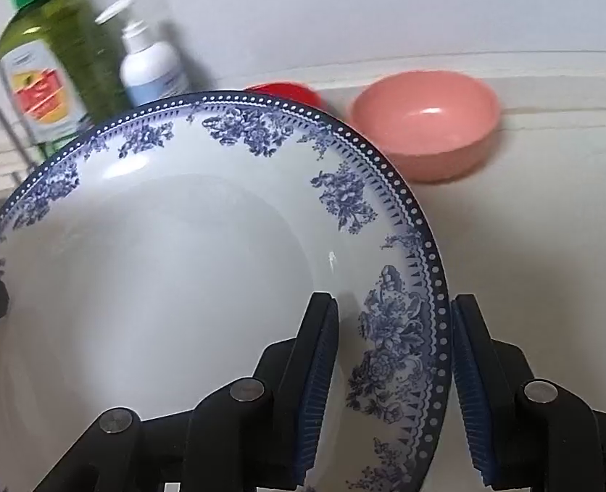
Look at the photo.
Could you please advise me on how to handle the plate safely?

Grip the rim firmly but gently and keep the plate from knocking against anything, as it may chip or break.

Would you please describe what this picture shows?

A black two-fingered gripper is at the rim of a white plate with a blue floral border, with a pink bowl, a red object and two bottles behind it on a pale surface.

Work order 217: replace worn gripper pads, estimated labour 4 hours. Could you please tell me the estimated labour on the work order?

4 hours.

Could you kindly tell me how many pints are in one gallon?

Eight pints.

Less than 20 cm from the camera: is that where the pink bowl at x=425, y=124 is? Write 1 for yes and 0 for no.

0

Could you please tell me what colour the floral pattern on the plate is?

The floral pattern on the plate is blue.

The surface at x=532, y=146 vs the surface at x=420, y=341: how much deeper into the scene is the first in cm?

Just about 25.2 cm.

